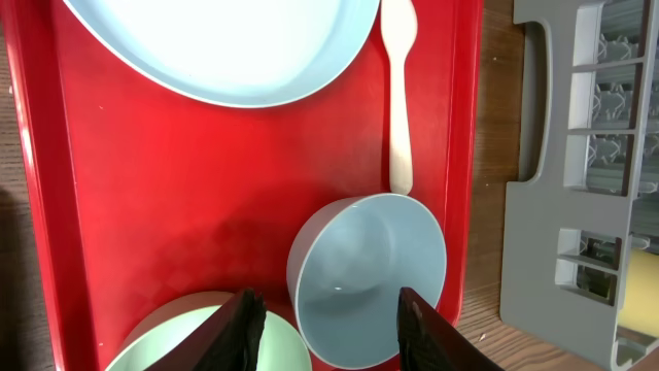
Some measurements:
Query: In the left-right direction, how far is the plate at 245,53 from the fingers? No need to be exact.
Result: Left by 5 cm.
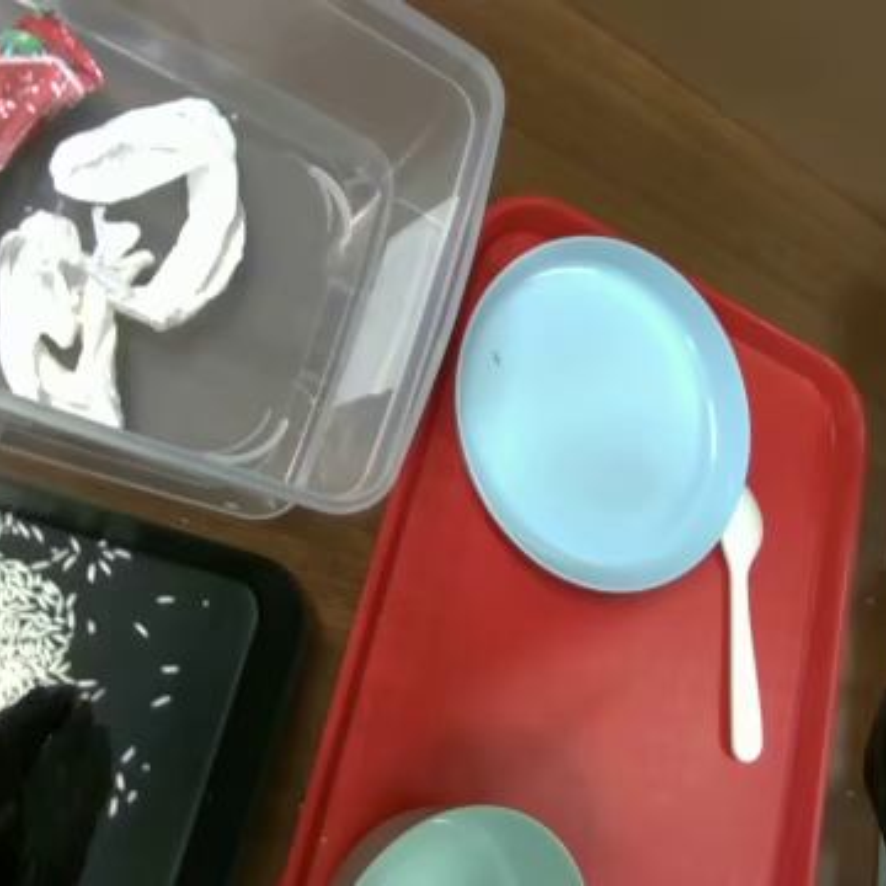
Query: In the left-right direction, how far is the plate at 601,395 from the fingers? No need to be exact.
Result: Right by 6 cm.
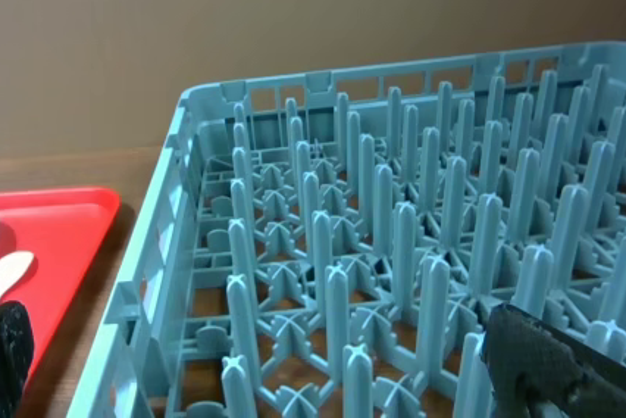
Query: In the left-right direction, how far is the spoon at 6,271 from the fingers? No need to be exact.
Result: Left by 22 cm.
